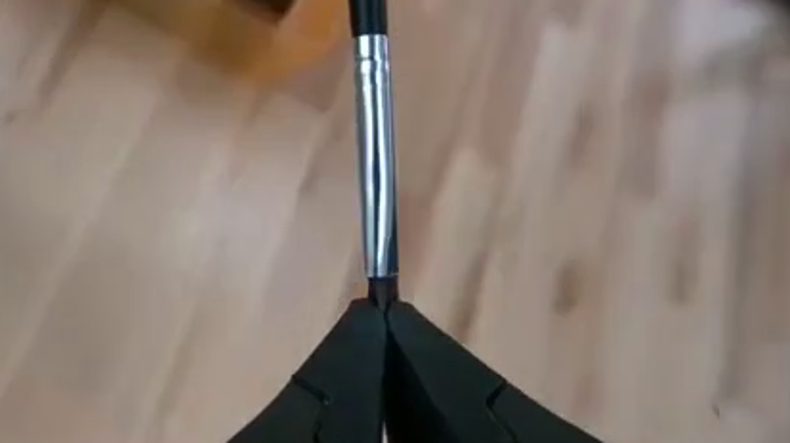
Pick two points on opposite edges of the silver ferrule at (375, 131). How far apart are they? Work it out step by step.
Physical span ≈ 4.2 cm
Edges: (372, 35), (381, 277)
Span in pixels = √((381 - 372)² + (277 - 35)²) = 242 px
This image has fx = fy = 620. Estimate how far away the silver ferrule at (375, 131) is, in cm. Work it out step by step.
Depth = focal length × physical span / span in pixels = 620 × 4.2 / 242 = 10.8 cm
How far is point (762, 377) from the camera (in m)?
0.481
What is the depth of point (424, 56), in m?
0.410
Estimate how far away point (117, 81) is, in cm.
31.9
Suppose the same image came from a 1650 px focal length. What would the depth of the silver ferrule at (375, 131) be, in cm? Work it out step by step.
Depth = focal length × physical span / span in pixels = 1650 × 4.2 / 242 = 28.6 cm
